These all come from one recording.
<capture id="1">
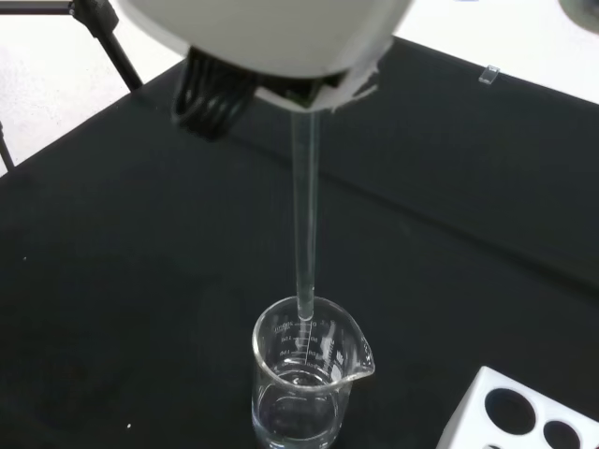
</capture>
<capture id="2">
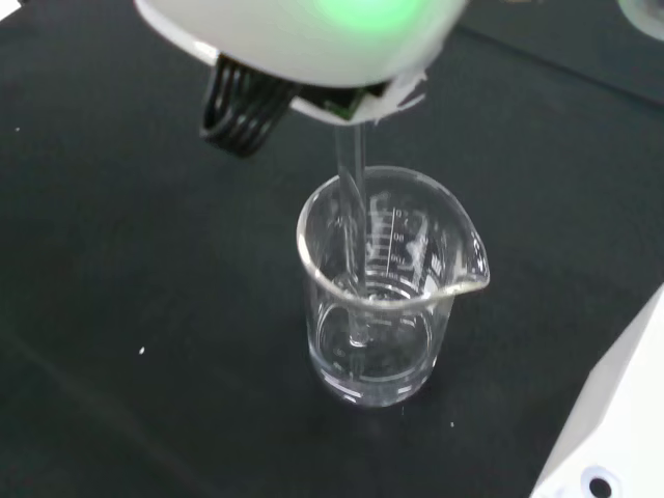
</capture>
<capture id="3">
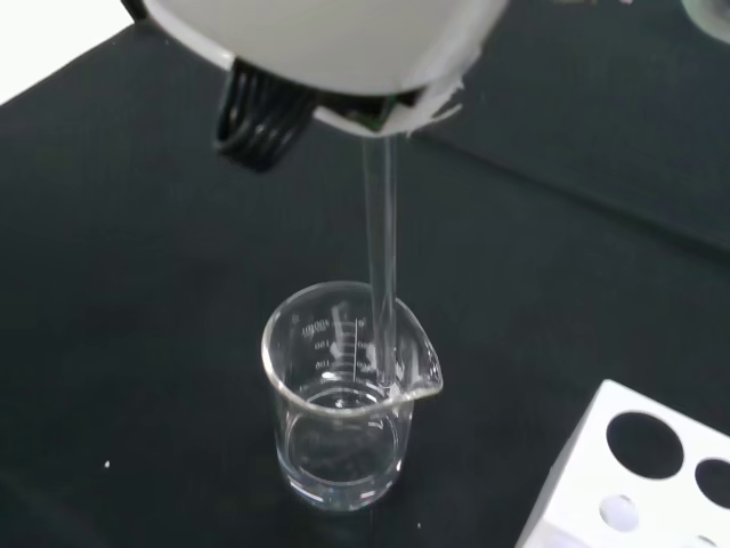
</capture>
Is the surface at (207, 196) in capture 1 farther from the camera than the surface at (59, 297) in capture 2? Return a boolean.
true
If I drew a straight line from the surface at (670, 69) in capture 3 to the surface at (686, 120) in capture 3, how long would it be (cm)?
7.3 centimeters
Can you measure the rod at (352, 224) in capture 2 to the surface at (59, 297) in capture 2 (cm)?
16.8 centimeters
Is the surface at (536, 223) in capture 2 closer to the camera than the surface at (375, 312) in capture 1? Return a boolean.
true
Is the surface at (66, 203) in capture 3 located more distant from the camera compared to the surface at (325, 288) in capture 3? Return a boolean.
true
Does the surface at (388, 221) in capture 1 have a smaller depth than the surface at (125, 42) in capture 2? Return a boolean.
false
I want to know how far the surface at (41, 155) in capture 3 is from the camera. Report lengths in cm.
49.2 centimeters
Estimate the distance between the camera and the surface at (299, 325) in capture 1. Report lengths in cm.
38.2 centimeters
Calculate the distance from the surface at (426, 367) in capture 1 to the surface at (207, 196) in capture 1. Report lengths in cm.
26.3 centimeters
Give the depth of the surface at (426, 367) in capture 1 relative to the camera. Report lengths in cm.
45.2 centimeters
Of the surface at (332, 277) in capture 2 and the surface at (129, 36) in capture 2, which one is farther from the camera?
the surface at (129, 36) in capture 2
